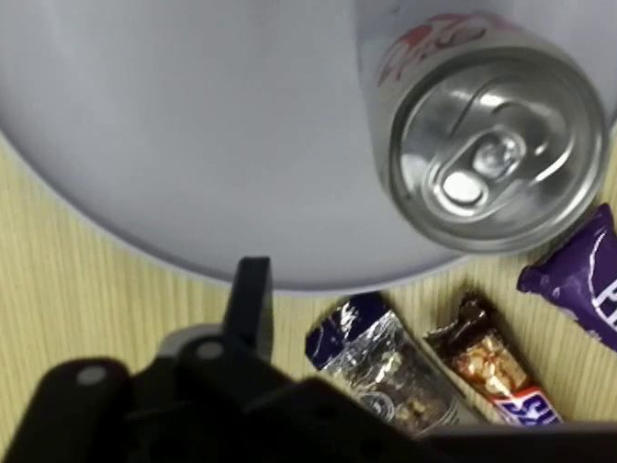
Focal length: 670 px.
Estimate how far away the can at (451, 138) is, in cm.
15.5
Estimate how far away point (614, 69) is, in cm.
24.5
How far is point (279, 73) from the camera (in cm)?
26.1
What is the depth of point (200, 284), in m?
0.305
